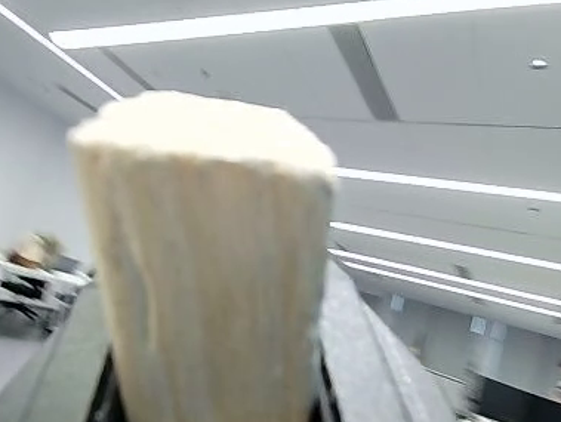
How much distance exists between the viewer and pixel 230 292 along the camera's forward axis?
0.057m

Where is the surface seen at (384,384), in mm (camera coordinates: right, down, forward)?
(14, 24, 61)

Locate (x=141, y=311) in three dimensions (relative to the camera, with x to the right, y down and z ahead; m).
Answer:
(-0.018, 0.013, 0.056)

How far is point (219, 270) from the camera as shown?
2.24 inches

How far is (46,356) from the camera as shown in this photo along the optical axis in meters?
0.060

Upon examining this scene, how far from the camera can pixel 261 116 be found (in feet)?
0.219

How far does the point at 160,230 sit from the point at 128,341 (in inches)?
0.61

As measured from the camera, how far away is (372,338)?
0.067 m

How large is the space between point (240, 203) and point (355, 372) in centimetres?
2.9

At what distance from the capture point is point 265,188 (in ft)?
0.185

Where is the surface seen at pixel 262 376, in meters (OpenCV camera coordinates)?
(-0.002, 0.022, 0.058)

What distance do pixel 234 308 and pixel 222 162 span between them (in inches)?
0.74

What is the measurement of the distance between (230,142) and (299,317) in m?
0.024

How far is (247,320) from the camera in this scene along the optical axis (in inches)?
2.26

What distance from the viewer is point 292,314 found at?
5.8 cm

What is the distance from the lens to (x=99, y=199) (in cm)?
5.7
